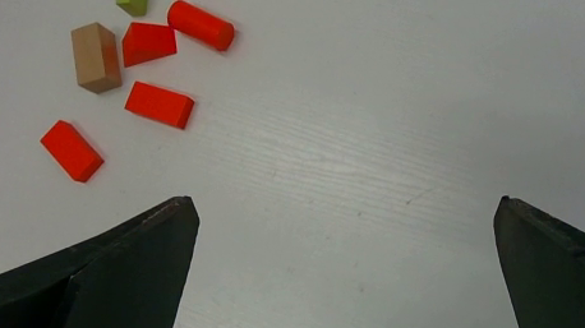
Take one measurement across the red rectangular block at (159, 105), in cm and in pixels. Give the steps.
Physical size ≈ 2.4 cm
Endpoints: (155, 119), (164, 90)
Apparent size = √((164 − 155)² + (119 − 90)²) = 30 px
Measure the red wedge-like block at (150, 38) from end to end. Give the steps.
Physical size ≈ 4.3 cm
Endpoints: (122, 46), (174, 33)
Apparent size = √((174 − 122)² + (46 − 33)²) = 54 px
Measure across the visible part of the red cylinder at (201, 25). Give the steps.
Physical size ≈ 5.6 cm
Endpoints: (169, 10), (232, 40)
Apparent size = √((232 − 169)² + (40 − 10)²) = 70 px
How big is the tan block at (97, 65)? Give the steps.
Physical size ≈ 5.4 cm
Endpoints: (91, 25), (101, 92)
Apparent size = √((101 − 91)² + (92 − 25)²) = 68 px
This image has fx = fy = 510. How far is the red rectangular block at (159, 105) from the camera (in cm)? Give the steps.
Distance from the camera = focal length × physical size ÷ apparent size = 510 × 2.4 ÷ 30 = 40.8 cm
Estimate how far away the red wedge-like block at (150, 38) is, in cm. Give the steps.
Distance from the camera = focal length × physical size ÷ apparent size = 510 × 4.3 ÷ 54 = 40.6 cm
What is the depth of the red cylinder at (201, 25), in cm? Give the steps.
Distance from the camera = focal length × physical size ÷ apparent size = 510 × 5.6 ÷ 70 = 40.8 cm
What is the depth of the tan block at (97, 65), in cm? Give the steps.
Distance from the camera = focal length × physical size ÷ apparent size = 510 × 5.4 ÷ 68 = 40.5 cm
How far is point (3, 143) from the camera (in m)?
0.424
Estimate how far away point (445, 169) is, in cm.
35.7
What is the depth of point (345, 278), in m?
0.353
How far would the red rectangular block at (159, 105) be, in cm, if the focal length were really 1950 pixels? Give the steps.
Distance from the camera = focal length × physical size ÷ apparent size = 1950 × 2.4 ÷ 30 = 156.0 cm
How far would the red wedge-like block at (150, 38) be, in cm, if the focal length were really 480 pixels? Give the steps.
Distance from the camera = focal length × physical size ÷ apparent size = 480 × 4.3 ÷ 54 = 38.2 cm
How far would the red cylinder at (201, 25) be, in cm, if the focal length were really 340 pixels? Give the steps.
Distance from the camera = focal length × physical size ÷ apparent size = 340 × 5.6 ÷ 70 = 27.2 cm
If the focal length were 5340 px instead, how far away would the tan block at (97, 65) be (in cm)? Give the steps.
Distance from the camera = focal length × physical size ÷ apparent size = 5340 × 5.4 ÷ 68 = 424.1 cm
